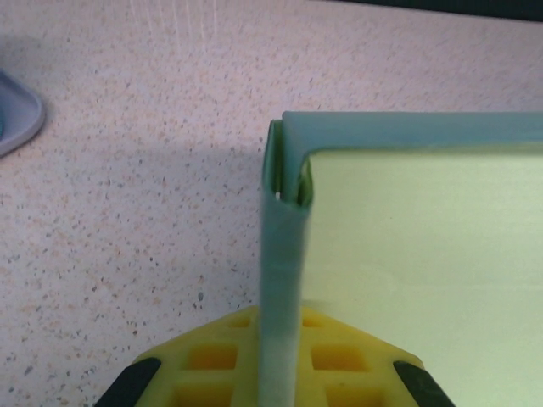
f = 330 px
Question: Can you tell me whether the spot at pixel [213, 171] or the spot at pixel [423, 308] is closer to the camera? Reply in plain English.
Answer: The spot at pixel [423, 308], by the look of it.

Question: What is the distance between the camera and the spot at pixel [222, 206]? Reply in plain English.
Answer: 242 mm from the camera.

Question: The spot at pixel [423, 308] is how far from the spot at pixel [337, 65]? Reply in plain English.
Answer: The distance is about 322 mm.

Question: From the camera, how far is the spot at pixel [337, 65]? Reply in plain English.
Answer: The depth is 358 mm.

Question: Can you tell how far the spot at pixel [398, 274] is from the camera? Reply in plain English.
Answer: Somewhere near 86 mm.

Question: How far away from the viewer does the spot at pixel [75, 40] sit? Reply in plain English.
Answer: I'd say 337 mm.

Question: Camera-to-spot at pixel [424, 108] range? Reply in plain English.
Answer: About 332 mm.

